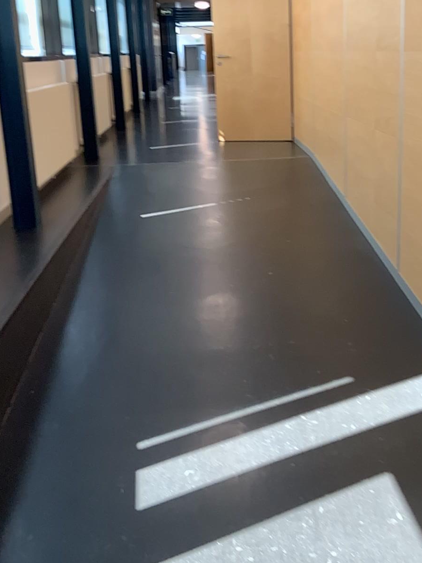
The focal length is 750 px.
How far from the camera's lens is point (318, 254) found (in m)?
4.96

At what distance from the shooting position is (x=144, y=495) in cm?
277

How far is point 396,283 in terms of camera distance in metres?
4.46

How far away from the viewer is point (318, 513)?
2.62 meters

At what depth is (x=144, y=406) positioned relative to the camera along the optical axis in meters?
3.31

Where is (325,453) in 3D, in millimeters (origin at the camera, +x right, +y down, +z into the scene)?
(443, 661, 2944)

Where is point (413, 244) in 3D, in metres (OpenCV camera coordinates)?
(1.11, -0.20, 4.06)

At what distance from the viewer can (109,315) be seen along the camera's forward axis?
13.8 feet

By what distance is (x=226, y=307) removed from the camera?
4.24 meters

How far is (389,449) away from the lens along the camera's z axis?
116 inches

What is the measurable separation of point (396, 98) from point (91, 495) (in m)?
2.73

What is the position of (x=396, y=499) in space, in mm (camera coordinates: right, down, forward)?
(648, 759, 2661)

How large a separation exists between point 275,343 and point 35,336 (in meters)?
1.21

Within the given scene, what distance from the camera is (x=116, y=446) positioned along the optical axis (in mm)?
3057
